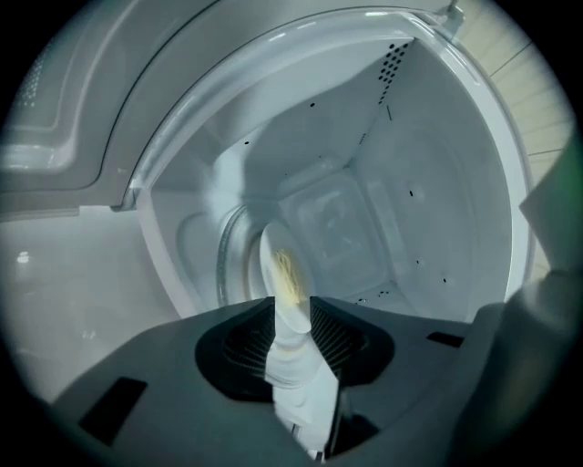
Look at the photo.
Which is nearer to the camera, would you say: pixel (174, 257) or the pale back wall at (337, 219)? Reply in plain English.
Pixel (174, 257) sits closer.

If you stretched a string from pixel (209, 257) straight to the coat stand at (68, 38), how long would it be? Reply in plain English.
I can't tell, because I don't see any coat stand.

